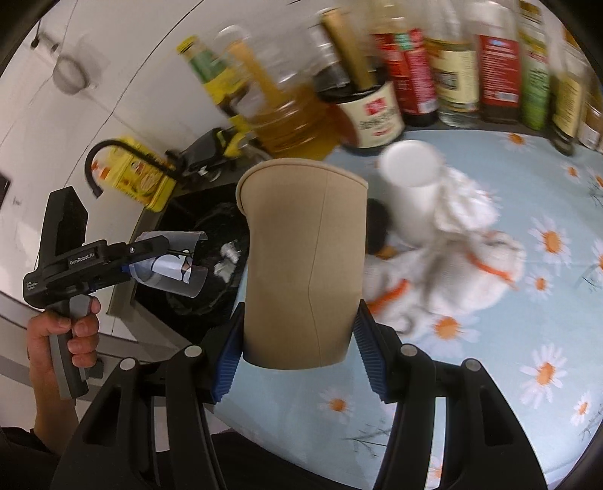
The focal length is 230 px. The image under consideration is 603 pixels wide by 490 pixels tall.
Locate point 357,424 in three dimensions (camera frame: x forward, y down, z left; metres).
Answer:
(0.174, 0.171, -0.057)

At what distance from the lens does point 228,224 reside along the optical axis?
530 mm

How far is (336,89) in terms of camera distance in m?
0.213

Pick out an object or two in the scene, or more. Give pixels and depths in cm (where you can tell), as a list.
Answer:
- desk (524, 326)
- brown paper cup (302, 264): 9.0 cm

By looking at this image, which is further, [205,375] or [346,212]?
[346,212]

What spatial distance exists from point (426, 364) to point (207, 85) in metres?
0.421

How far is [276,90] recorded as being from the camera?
22.8 centimetres

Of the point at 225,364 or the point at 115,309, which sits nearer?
the point at 225,364

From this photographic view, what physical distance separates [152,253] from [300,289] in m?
0.169

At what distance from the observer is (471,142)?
0.220m

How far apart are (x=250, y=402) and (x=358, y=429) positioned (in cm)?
13.6

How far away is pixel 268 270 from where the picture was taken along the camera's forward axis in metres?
0.091

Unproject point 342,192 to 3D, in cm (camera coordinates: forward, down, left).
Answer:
(9.6, -2.5, -1.9)

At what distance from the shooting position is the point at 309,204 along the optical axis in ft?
0.300

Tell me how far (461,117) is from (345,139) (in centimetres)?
17.3

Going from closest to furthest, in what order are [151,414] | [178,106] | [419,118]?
[151,414] < [419,118] < [178,106]

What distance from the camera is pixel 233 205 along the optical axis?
49.3 cm

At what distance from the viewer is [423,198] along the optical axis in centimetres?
15.4
